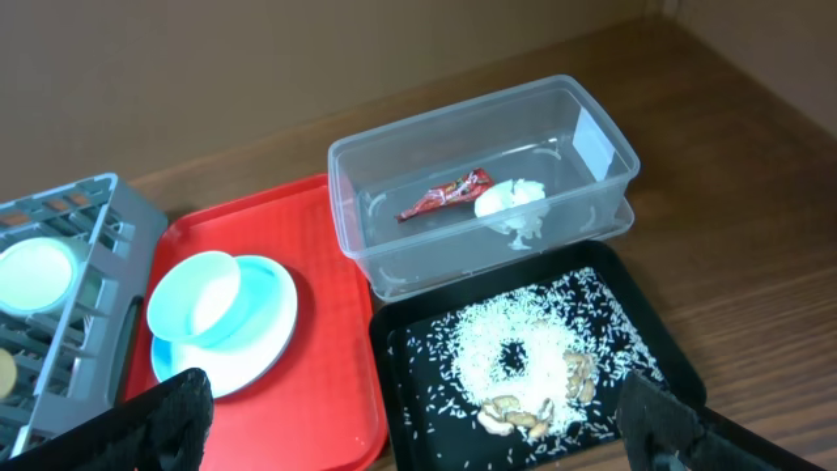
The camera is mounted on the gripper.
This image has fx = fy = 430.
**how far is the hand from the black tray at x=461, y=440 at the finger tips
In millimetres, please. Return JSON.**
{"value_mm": 343}

